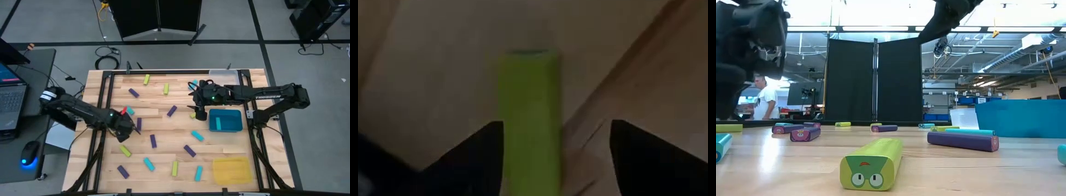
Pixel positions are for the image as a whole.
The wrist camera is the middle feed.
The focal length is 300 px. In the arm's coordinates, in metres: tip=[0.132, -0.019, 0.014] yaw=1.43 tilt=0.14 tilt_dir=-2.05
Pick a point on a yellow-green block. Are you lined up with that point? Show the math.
Yellow-green block: at (529, 129)
Spot straight below the gripper: (559, 111)
Gap right in the picture: about -0.012 m
Gap up in the picture: about -0.008 m
Picture right, in the arm's axes = (cos(yaw), sin(yaw)) = (cos(1.43), sin(1.43)) = (0.140, 0.990)
Picture up, in the arm's axes = (-sin(yaw), cos(yaw)) = (-0.990, 0.140)
Move = gap right * picture right + gap up * picture up = -0.012 * (0.140, 0.990) + (-0.008) * (-0.990, 0.140) = (0.006, -0.013) m
New position = tip + move = (0.132, -0.019) + (0.006, -0.013) = (0.138, -0.032) m
Length of the move = sqrt(0.006^2 + (-0.013)^2) = 0.014 m
Lined up (within 0.02 m)? 0.014 < 0.02, so yes
